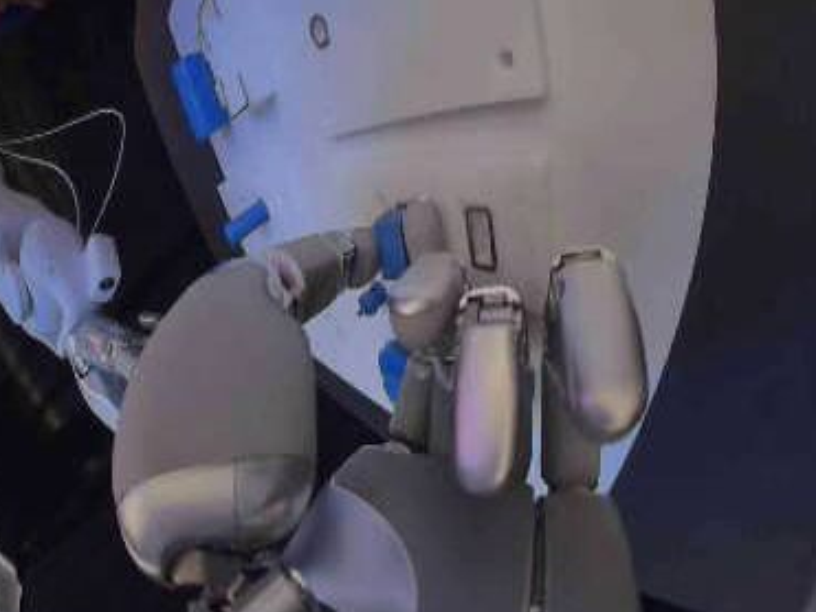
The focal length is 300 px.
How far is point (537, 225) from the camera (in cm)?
9.4
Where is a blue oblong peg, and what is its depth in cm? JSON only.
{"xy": [194, 78], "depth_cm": 19.5}
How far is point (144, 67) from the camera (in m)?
0.395
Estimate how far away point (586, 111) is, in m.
0.071
